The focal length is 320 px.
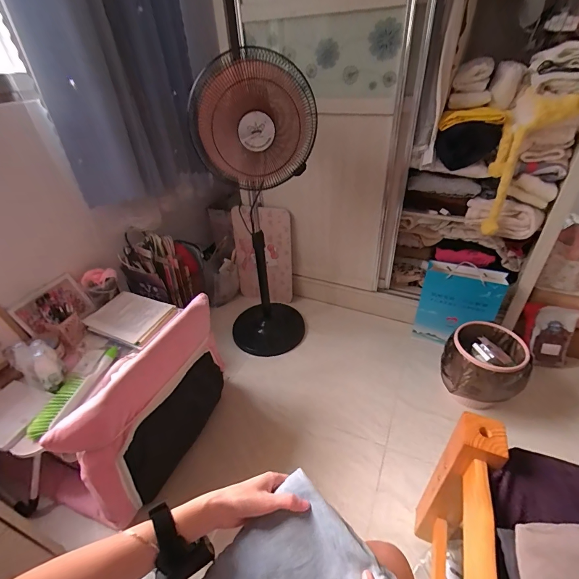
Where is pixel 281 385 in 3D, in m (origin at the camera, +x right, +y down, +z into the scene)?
(-0.031, 0.366, 1.218)

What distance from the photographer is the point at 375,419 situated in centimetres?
110.4

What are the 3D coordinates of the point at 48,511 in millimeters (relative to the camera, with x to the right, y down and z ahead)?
(-707, 652, 940)

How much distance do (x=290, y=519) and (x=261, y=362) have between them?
91.1 cm

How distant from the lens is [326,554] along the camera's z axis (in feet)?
1.276

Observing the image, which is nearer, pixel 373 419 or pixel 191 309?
pixel 191 309

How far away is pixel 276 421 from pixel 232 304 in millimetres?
721

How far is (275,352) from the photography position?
1.362 metres

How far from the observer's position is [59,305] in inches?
43.26

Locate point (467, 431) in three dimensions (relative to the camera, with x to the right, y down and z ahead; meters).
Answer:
(0.318, 0.253, 0.572)

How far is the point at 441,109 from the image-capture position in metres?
1.029

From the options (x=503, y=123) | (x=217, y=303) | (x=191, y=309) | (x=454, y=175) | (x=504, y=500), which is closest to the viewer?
(x=504, y=500)

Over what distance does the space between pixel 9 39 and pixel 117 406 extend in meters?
1.196

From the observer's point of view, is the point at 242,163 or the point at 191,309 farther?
the point at 242,163

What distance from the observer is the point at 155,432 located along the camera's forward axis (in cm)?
78.8

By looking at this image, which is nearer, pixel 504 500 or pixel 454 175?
pixel 504 500

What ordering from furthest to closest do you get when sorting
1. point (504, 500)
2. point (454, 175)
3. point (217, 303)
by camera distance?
point (217, 303) → point (454, 175) → point (504, 500)

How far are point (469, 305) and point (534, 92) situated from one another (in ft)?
2.228

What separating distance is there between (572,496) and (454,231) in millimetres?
974

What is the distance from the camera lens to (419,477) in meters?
0.940

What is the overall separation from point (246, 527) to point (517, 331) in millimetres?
1274

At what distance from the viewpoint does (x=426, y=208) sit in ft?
4.052

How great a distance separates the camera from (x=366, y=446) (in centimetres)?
103.0
